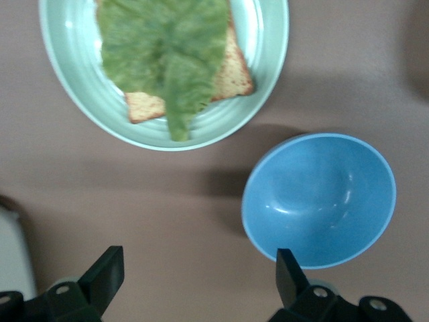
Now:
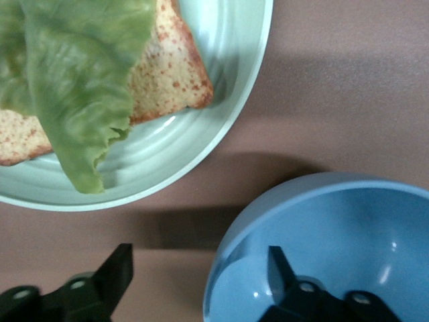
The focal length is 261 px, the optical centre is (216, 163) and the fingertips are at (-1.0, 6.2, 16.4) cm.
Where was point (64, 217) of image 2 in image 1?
[159, 154]
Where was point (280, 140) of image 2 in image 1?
[286, 117]
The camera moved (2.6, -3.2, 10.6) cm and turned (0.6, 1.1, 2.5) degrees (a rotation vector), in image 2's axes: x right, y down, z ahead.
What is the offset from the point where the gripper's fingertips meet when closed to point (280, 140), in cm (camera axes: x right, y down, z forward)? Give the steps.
Same point in image 1: (286, 117)
Lens distortion: small
Without the rotation = (286, 117) rotated by (-0.6, -1.1, -2.5) degrees = (279, 117)
Disparity in y = 117 - 140 = -23 px
Pixels from centre = 117 - 163 = -46 px
Depth = (focal length * move down - pixels from centre * move ahead) / disparity = (261 * (-3.2) - (-46) * 10.6) / (-23) = (-835.2 - (-487.6)) / (-23) = -347.6 / (-23) = 15.1 cm
Right of the camera = (x - centre x) * depth / focal length = (280 - 216) * 15.1 / 261 = 3.7 cm
Down from the camera = (y - centre y) * depth / focal length = (140 - 163) * 15.1 / 261 = -1.3 cm
Offset = (right, down, depth) - fingertips = (3.7, -1.3, 15.1) - (-1.0, 6.2, 16.4) = (4.7, -7.5, -1.3) cm
Between the fingers? no
